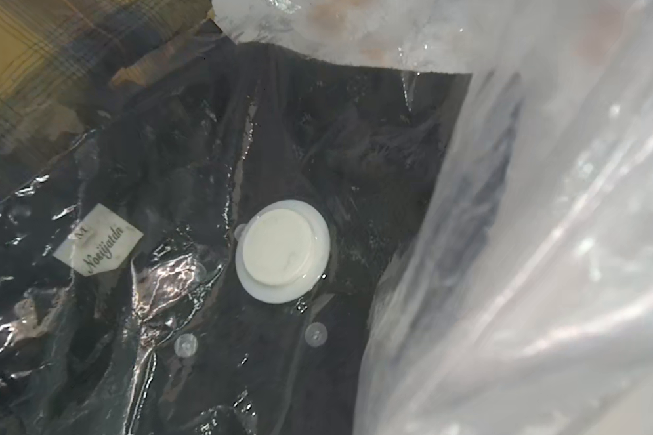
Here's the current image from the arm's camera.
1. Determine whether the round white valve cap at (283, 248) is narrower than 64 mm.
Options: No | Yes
Yes
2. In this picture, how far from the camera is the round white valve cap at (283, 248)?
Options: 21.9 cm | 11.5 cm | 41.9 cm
21.9 cm
